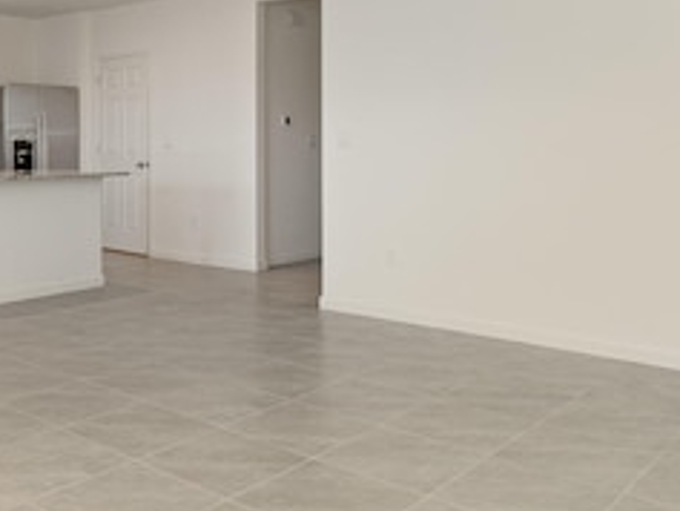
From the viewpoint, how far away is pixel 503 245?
5330 millimetres

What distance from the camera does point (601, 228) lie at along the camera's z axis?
4.94 meters

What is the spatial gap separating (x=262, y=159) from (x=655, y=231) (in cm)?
395

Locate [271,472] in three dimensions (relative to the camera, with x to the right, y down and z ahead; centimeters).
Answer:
(-27, 78, 320)

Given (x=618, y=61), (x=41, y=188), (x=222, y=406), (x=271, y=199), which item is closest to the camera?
(x=222, y=406)

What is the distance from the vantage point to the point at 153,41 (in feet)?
27.8

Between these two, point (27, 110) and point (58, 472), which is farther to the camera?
point (27, 110)

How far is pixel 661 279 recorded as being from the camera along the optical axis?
4.78 metres

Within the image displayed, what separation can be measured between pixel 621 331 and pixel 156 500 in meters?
3.01

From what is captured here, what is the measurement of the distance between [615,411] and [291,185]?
4.81 meters

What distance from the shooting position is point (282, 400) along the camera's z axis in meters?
4.05

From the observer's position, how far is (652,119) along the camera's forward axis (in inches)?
185

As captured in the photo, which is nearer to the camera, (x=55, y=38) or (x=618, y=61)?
(x=618, y=61)

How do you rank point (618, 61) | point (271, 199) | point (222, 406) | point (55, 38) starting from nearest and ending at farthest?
point (222, 406) < point (618, 61) < point (271, 199) < point (55, 38)

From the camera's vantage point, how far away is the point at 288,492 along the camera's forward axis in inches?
119

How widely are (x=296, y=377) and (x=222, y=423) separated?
802 mm

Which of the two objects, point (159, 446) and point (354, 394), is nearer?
point (159, 446)

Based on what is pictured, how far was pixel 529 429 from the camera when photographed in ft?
12.4

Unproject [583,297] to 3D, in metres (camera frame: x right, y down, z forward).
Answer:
(1.37, 0.21, 5.05)

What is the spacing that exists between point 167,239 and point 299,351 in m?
4.11

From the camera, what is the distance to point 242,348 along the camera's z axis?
16.4 feet

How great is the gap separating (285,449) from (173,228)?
18.1 feet

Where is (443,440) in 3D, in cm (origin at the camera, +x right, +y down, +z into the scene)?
(40, 73, 359)
